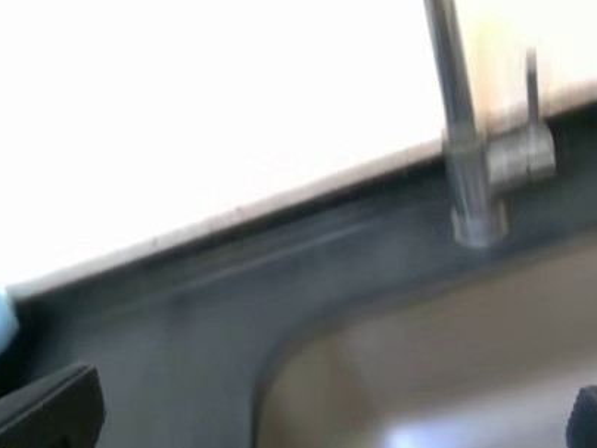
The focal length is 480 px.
depth of the point at (202, 118)
Give it in cm. Digits only.

47.8

So is the point at (140, 25) further from the camera than 90 cm, would you say?

No

How far into the scene is the point at (330, 326), counting from the camera in cm? Digits only.

39.7

The point at (241, 431) and the point at (118, 33): which is further from the camera?

point at (118, 33)

Please report the distance between the lens and the point at (400, 174). Give it in cm. Digits only.

48.5

Estimate depth: the point at (568, 18). Give it in cm. Digits only.

44.1

How far is the point at (400, 174) located from the point at (241, 431) in cm? Digits only.

28.2

